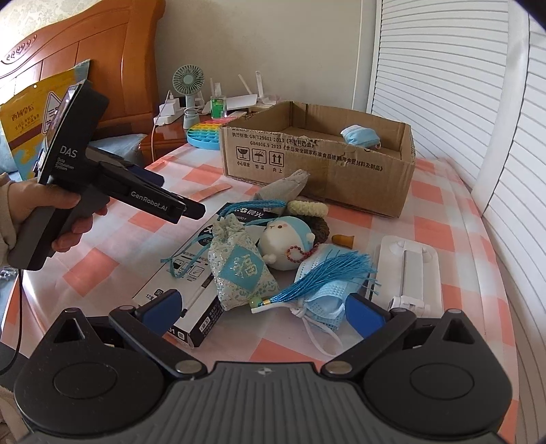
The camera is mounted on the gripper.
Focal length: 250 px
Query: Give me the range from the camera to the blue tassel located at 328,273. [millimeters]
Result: 180
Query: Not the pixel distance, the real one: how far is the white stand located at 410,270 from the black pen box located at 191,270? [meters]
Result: 0.19
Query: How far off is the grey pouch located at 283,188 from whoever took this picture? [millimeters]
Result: 271
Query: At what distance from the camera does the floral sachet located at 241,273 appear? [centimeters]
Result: 18
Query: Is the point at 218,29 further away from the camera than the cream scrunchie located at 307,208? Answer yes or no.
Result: Yes.
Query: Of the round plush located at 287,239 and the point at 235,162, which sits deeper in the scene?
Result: point at 235,162
